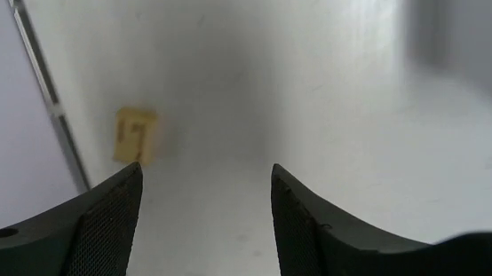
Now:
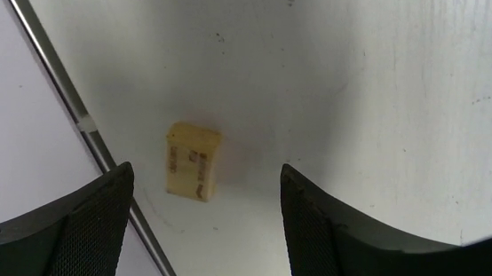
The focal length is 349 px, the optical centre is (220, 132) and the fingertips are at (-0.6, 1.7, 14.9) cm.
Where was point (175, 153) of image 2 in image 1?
[122, 126]
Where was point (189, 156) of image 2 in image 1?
[132, 128]
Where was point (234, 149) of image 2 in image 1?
[165, 127]
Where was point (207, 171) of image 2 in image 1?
[144, 140]
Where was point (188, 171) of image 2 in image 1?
[131, 141]
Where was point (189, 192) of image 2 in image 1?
[130, 158]
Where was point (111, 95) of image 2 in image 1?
[79, 86]
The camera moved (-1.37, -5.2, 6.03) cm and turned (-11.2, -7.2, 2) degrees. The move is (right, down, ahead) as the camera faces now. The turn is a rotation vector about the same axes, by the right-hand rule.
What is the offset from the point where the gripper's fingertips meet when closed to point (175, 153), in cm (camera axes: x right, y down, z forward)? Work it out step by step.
Same point in image 1: (122, 126)
Lens distortion: small
Without the rotation = (122, 126) rotated by (11.2, 7.2, -2) degrees = (165, 60)
Shift in y = 60 - 153 = -93 px
Pixels from centre = 60 - 132 = -72 px
Depth = (focal length · move down - pixels from centre · move ahead) / shift = (349 · (-5.2) - (-72) · 6.03) / (-93) = (-1814.8 - (-434.16)) / (-93) = -1380.64 / (-93) = 14.8 cm
Right of the camera = (x - centre x) · depth / focal length = (175 - 220) · 14.8 / 349 = -1.9 cm
Down from the camera = (y - centre y) · depth / focal length = (153 - 132) · 14.8 / 349 = 0.9 cm
From the fingertips = (right, down, depth) - fingertips = (-1.9, 0.9, 14.8) - (-0.6, 1.7, 14.9) = (-1.3, -0.8, -0.1) cm
If I closed now, would that point be between the fingertips? yes
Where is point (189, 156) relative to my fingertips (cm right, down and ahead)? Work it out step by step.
Same point in image 1: (132, 128)
Lens distortion: small
Without the rotation = (132, 128) rotated by (11.2, 7.2, -2) degrees = (175, 62)
Shift in y = 62 - 156 = -94 px
Pixels from centre = 62 - 132 = -70 px
Depth = (focal length · move down - pixels from centre · move ahead) / shift = (349 · (-5.2) - (-70) · 6.03) / (-94) = (-1814.8 - (-422.1)) / (-94) = -1392.7 / (-94) = 14.8 cm
Right of the camera = (x - centre x) · depth / focal length = (189 - 220) · 14.8 / 349 = -1.3 cm
Down from the camera = (y - centre y) · depth / focal length = (156 - 132) · 14.8 / 349 = 1.0 cm
From the fingertips = (right, down, depth) - fingertips = (-1.3, 1.0, 14.8) - (-0.6, 1.7, 14.9) = (-0.7, -0.7, -0.1) cm
If I closed now, would that point be between the fingertips? yes
